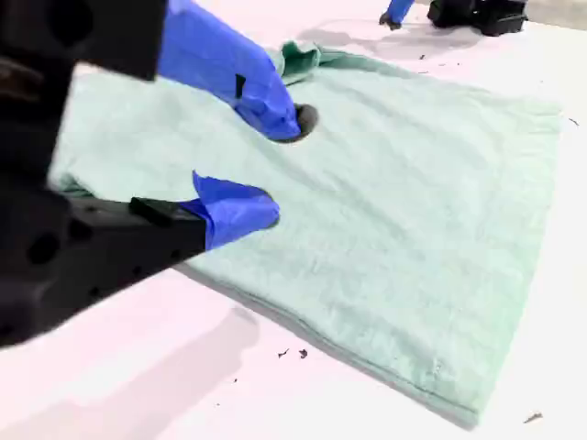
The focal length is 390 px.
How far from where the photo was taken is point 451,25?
1.665 ft
